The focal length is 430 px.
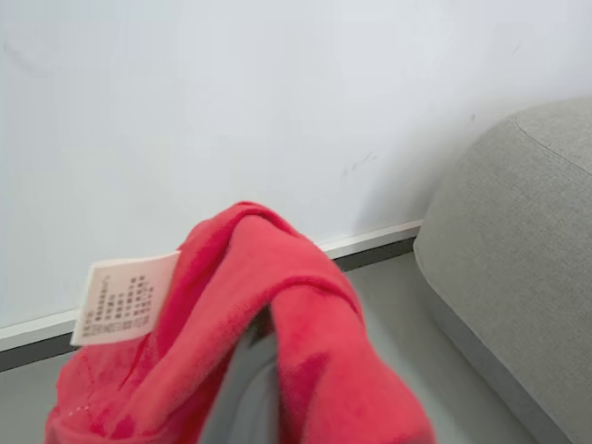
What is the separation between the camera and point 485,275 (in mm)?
492

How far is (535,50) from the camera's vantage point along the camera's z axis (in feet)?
2.02

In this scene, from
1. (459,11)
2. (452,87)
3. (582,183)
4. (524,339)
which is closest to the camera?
(582,183)

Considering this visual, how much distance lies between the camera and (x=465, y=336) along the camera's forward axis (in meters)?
0.55

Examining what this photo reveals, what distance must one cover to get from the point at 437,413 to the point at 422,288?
0.17 metres

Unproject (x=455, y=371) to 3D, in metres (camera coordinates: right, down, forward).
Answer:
(0.228, 0.213, 0.603)

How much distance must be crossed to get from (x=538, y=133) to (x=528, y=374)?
0.26 metres

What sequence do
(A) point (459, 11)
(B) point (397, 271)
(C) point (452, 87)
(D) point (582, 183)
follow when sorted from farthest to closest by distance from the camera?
(B) point (397, 271)
(C) point (452, 87)
(A) point (459, 11)
(D) point (582, 183)

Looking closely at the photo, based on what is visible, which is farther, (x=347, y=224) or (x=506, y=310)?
(x=347, y=224)

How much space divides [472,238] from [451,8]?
26.6cm

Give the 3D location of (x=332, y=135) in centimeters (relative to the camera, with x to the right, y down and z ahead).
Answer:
(4.6, -10.7, 53.9)

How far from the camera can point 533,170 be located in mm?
443

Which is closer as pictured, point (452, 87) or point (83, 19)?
point (83, 19)

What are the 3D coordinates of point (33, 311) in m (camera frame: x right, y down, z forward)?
(-0.306, 0.104, 0.486)

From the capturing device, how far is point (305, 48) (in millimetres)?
454

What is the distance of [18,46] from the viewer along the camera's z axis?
1.098 feet

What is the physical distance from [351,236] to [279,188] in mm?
185

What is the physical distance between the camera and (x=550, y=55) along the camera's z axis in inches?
25.20

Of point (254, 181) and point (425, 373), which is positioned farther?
point (425, 373)

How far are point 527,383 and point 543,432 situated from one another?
0.207 ft

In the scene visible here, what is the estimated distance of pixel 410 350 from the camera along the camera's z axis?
0.62 meters

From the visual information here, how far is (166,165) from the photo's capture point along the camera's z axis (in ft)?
1.50

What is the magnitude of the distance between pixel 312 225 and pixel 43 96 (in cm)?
36.9
